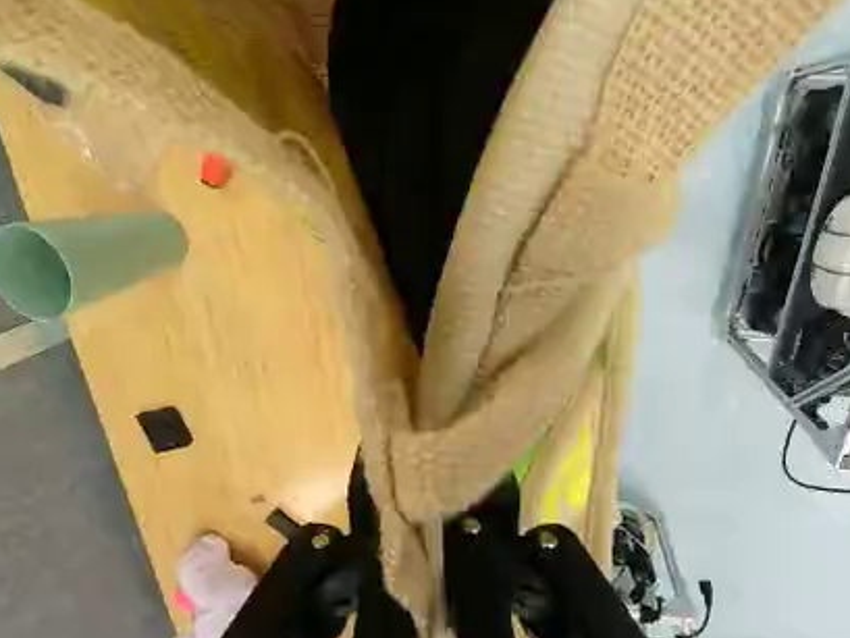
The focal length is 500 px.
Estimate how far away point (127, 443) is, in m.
0.725
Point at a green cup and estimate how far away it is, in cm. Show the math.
Pixel: (84, 258)
Endpoints: (83, 217), (92, 302)
Span in the image = √((92 - 83)² + (302 - 217)²) = 85 px
Real span ≈ 8.2 cm
Depth = focal length × real span / span in the image = 500 × 8.2 / 85 = 48.2 cm
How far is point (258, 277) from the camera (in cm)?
58.7
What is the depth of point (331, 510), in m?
0.683
